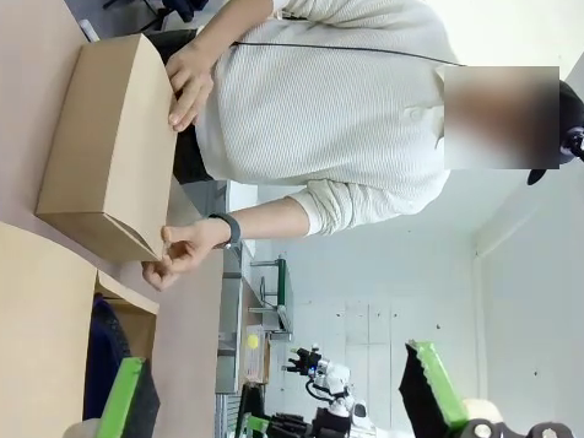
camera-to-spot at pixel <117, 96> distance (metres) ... 0.45
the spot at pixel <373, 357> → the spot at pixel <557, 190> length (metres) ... 2.22
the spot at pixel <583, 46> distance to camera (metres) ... 2.60
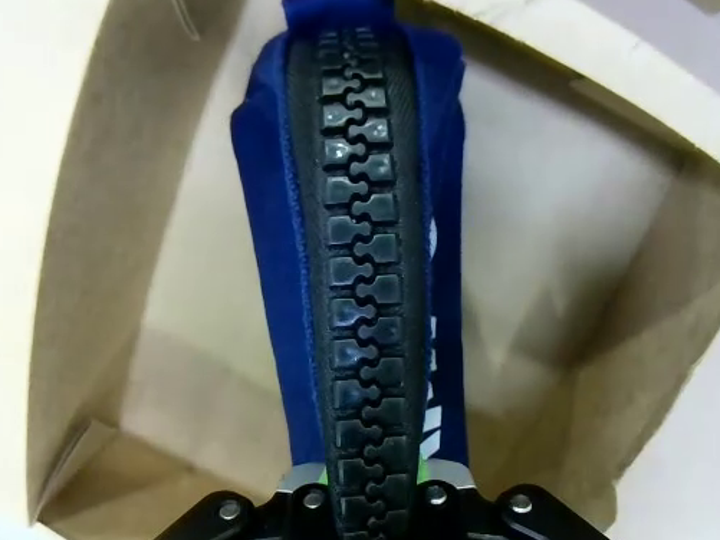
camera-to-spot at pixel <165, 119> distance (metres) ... 0.18
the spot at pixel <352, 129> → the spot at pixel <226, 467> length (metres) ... 0.22
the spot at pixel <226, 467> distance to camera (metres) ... 0.25
